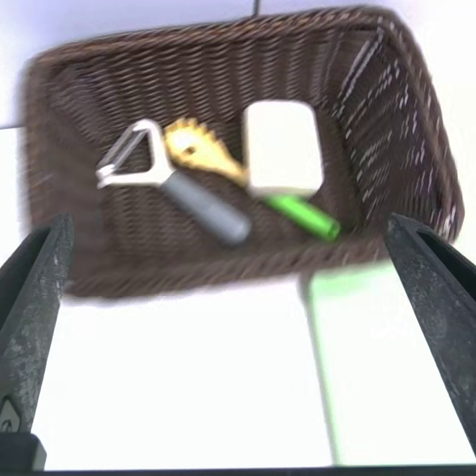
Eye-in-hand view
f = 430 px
Question: What does the white block near [281, 147] measure across?
Answer: About 6.5 cm

Question: Can you tell how far the peeler near [168, 181] is from the camera?
Answer: About 38.6 cm

